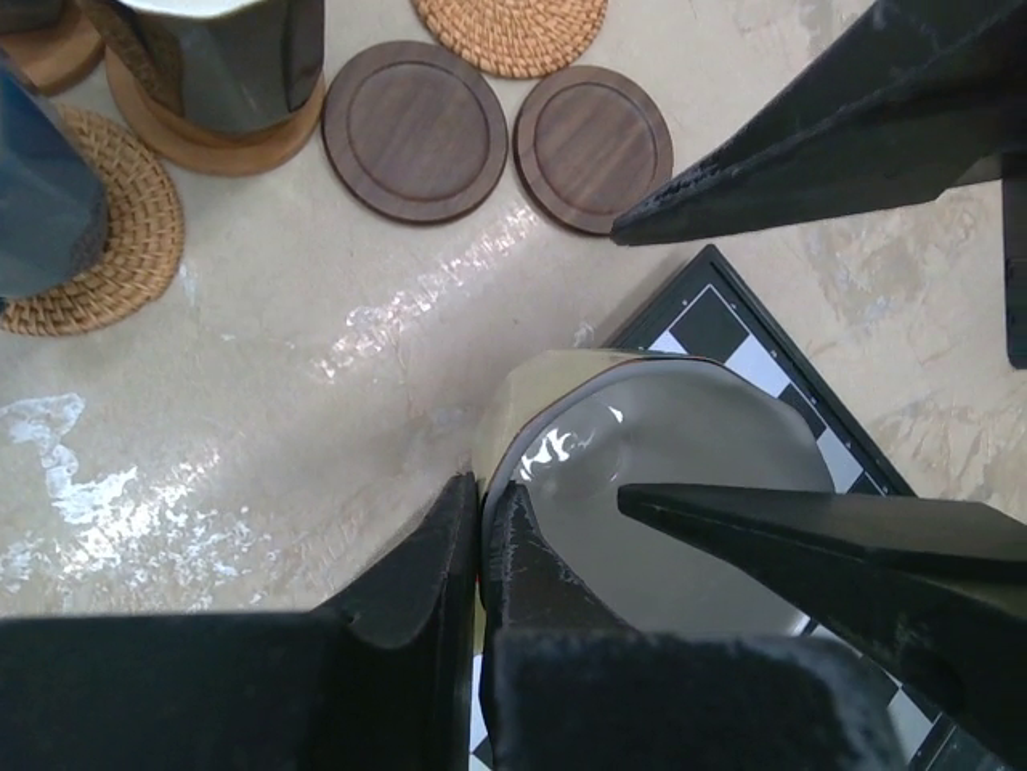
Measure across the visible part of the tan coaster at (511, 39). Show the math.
Actual size ~ 8.3 cm
Edge pixels: (438, 39), (592, 39)
Size in pixels = 592 - 438 = 154 px
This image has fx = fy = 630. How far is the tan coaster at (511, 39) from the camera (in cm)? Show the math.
Depth = focal length * actual size / size in pixels = 630 * 8.3 / 154 = 34.0 cm
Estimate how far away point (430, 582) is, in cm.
8.5
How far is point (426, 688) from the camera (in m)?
0.05
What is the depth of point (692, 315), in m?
0.33
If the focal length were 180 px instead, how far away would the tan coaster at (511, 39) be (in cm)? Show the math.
Depth = focal length * actual size / size in pixels = 180 * 8.3 / 154 = 9.7 cm
